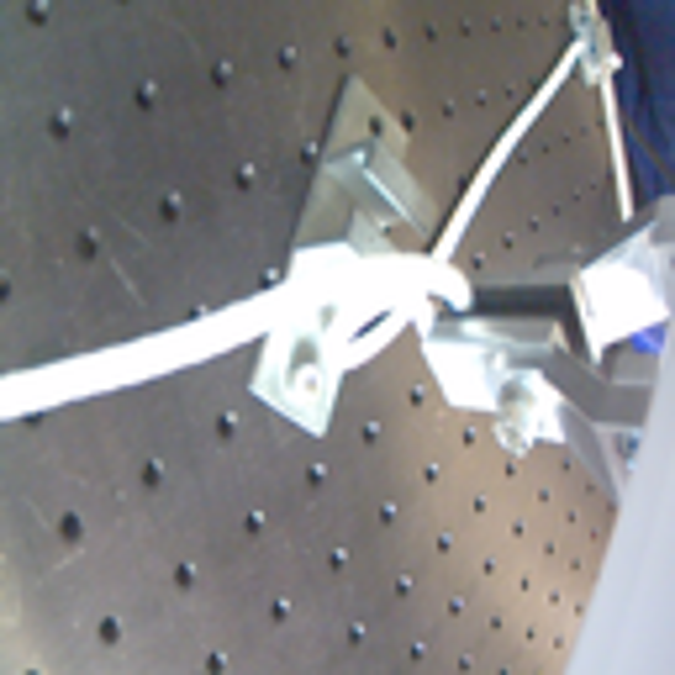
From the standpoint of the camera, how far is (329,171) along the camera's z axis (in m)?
0.177

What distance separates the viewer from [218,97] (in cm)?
15.7

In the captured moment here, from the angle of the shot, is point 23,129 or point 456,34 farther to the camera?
point 456,34

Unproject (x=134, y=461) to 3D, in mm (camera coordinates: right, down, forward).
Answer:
(-54, 25, 142)

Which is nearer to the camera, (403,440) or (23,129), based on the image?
(23,129)

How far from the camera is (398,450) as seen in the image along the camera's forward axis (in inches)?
7.94

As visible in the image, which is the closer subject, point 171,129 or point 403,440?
point 171,129

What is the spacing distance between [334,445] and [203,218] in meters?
0.071

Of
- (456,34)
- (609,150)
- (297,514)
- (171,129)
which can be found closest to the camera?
(171,129)

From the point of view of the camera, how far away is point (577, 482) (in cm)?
28.8

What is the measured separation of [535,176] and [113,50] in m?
0.203

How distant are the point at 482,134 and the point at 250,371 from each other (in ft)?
0.451

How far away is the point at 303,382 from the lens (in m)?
0.172

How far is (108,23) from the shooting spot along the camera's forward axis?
0.446ft

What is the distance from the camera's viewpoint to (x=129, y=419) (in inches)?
5.56

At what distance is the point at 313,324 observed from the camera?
0.176 m

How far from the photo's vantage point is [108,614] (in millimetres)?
136

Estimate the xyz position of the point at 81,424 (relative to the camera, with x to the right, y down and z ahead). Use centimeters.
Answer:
(-6.5, 1.7, 13.3)

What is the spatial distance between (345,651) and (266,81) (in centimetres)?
14.8

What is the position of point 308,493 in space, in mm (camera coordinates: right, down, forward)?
(-8, 38, 177)

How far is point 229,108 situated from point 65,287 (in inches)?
2.49

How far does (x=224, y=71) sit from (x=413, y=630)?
16.9 cm

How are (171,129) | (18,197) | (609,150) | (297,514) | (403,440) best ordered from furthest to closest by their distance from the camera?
(609,150) → (403,440) → (297,514) → (171,129) → (18,197)
